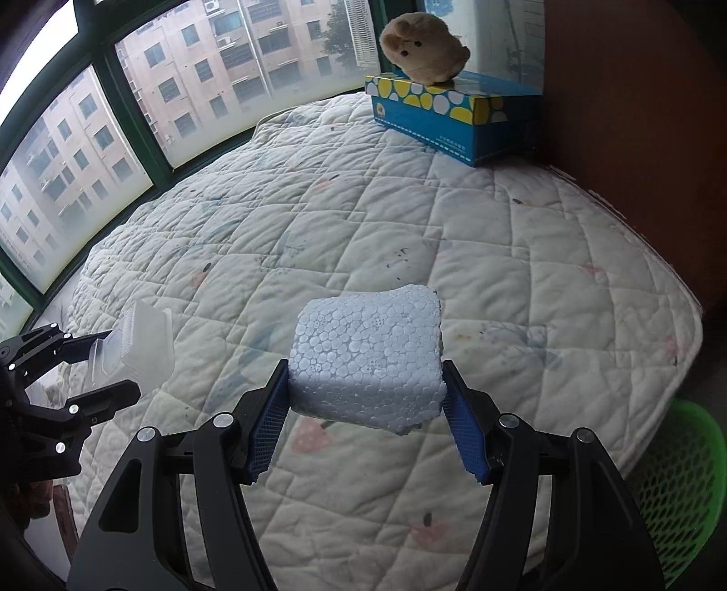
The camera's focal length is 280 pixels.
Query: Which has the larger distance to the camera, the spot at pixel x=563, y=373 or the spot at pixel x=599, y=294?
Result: The spot at pixel x=599, y=294.
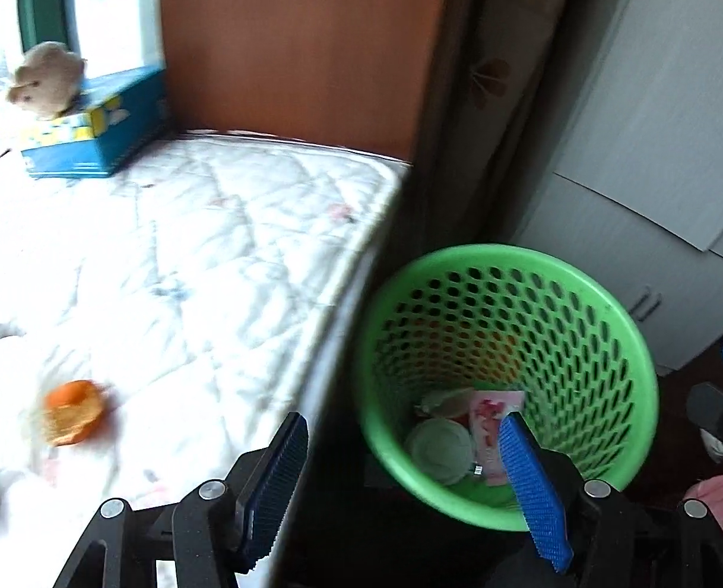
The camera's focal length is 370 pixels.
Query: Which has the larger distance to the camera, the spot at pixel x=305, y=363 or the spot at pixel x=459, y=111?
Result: The spot at pixel x=459, y=111.
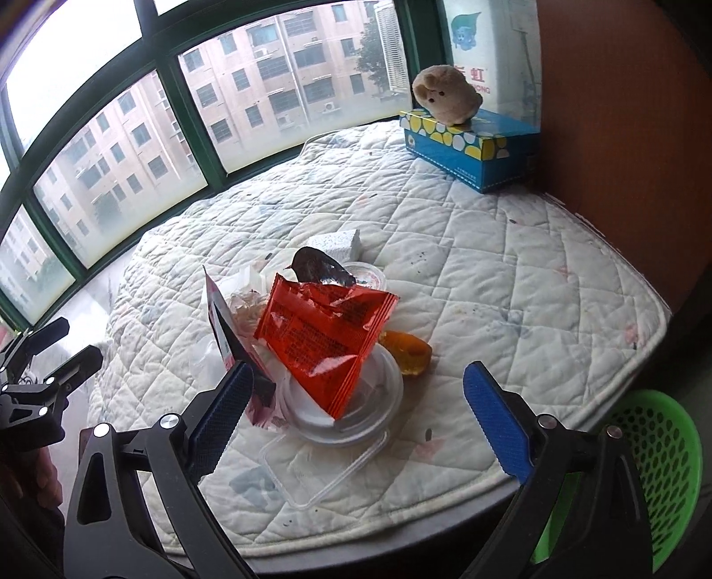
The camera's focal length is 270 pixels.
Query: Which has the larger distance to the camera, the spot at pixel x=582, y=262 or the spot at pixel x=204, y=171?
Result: The spot at pixel x=204, y=171.
